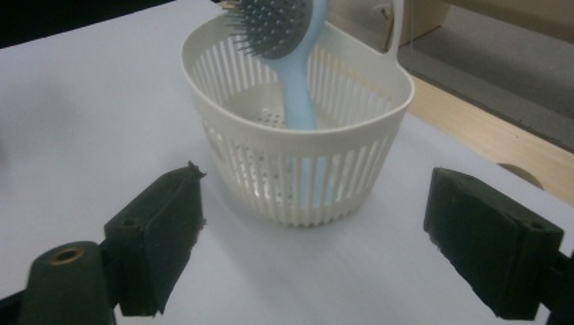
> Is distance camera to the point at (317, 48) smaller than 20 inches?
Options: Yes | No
Yes
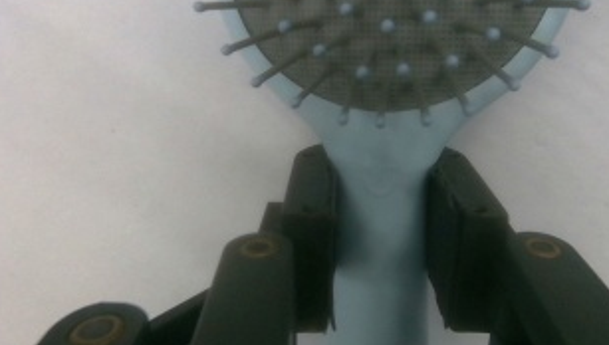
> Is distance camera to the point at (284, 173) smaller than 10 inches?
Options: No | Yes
Yes
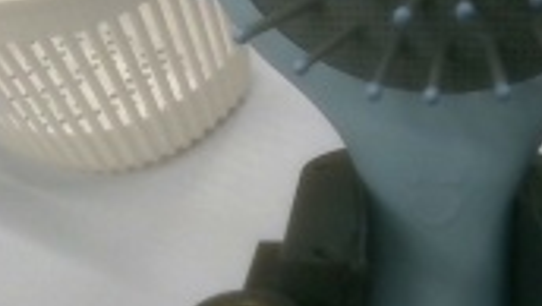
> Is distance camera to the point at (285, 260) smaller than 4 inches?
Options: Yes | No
Yes
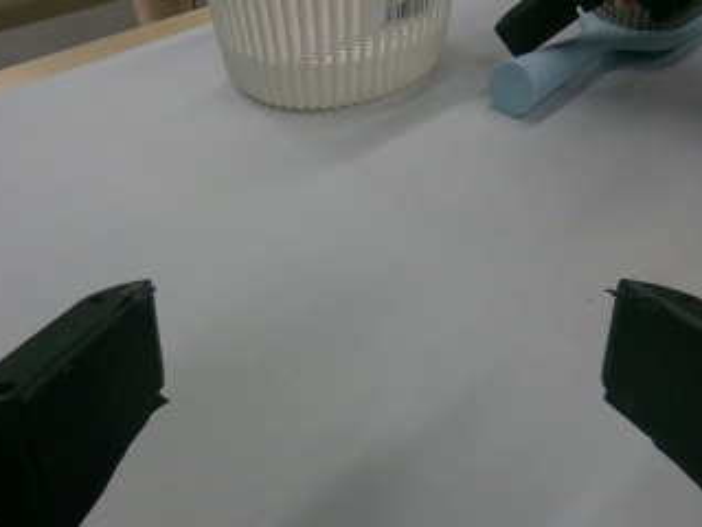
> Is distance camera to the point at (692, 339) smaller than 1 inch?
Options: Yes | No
No
